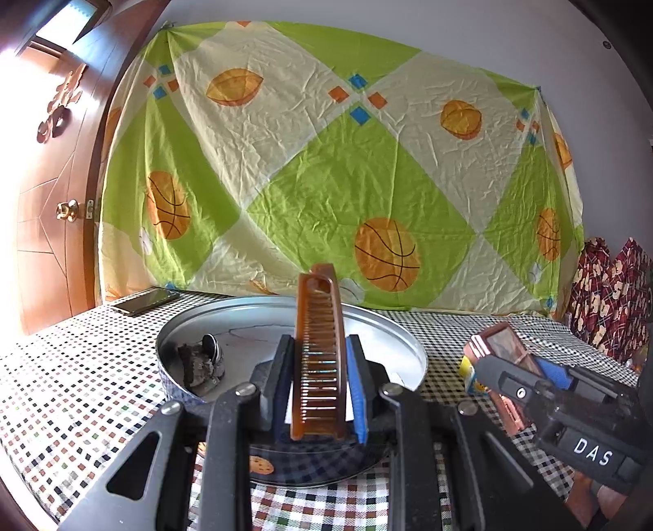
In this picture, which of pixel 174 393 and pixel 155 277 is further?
pixel 155 277

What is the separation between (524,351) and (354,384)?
130mm

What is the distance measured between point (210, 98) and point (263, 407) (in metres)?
0.64

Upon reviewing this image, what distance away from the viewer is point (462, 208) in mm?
501

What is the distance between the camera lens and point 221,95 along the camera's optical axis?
1.425 feet

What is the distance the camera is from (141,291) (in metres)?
0.51

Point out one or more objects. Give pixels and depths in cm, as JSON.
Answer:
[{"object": "brown comb", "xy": [318, 351], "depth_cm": 11.5}]

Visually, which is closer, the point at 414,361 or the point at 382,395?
the point at 382,395

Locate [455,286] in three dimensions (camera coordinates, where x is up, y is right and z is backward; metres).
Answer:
(-0.016, 0.331, -0.542)

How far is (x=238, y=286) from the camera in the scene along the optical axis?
21.61 inches

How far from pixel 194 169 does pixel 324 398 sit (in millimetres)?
563

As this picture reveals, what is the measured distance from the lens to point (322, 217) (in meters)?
0.50

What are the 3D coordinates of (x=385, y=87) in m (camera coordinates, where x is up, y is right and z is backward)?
(0.451, 0.155, -0.444)

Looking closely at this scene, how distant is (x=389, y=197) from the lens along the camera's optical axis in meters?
0.49

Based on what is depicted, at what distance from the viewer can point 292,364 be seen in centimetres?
10.8

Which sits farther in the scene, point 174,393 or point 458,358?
point 458,358

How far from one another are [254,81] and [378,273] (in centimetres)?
53.7

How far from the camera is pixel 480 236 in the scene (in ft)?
1.69
